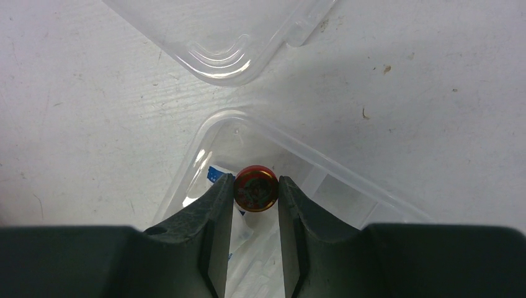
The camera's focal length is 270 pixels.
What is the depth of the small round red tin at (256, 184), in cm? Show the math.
Actual span ≈ 2.5 cm
Endpoints: (256, 165), (256, 212)
Span in the image = 212 − 165 = 47 px
Distance from the camera = focal length × actual span ÷ span in the image = 270 × 2.5 ÷ 47 = 14.4 cm
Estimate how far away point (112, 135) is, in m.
0.178
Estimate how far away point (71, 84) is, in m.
0.173
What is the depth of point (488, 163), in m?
0.167
